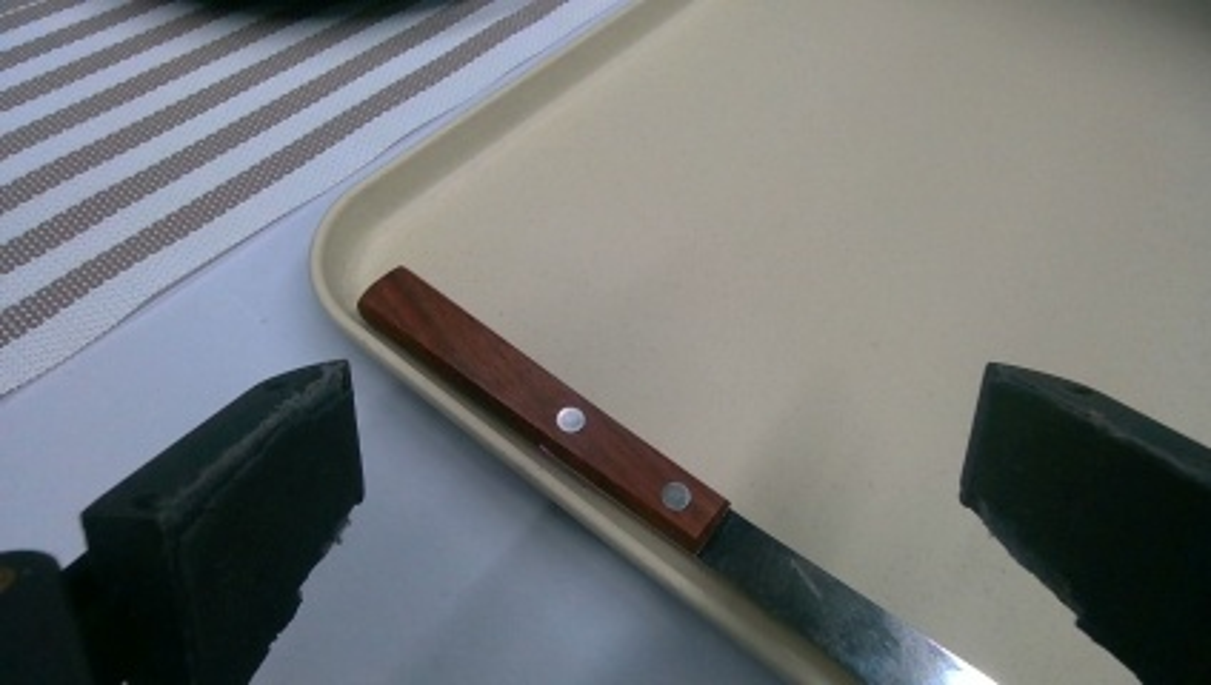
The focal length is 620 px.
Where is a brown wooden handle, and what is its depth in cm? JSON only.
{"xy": [409, 312], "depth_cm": 14.8}
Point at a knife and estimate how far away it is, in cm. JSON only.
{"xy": [881, 649], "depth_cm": 11.6}
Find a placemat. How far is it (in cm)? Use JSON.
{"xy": [195, 109], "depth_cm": 20.3}
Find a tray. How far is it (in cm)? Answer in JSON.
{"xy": [795, 206], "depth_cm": 19.0}
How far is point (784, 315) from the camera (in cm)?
16.7
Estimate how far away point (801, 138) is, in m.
0.209
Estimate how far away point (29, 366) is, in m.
0.148
